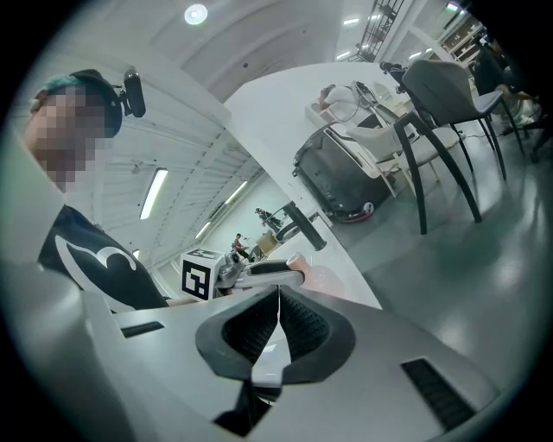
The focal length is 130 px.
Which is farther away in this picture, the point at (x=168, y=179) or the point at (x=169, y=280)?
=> the point at (x=169, y=280)
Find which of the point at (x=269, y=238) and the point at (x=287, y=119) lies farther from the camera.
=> the point at (x=269, y=238)
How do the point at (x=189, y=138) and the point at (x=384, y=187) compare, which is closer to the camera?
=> the point at (x=384, y=187)
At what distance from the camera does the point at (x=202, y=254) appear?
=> approximately 0.6 feet
